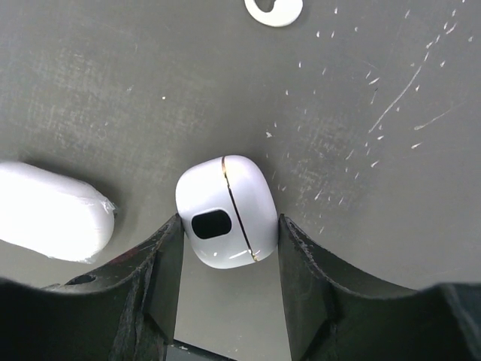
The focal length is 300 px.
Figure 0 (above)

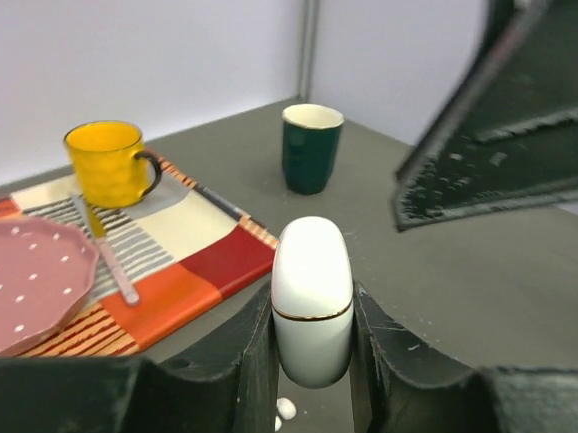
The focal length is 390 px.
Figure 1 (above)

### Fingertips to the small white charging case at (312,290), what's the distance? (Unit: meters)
0.044 m.

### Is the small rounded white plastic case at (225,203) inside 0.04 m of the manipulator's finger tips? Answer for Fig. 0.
Yes.

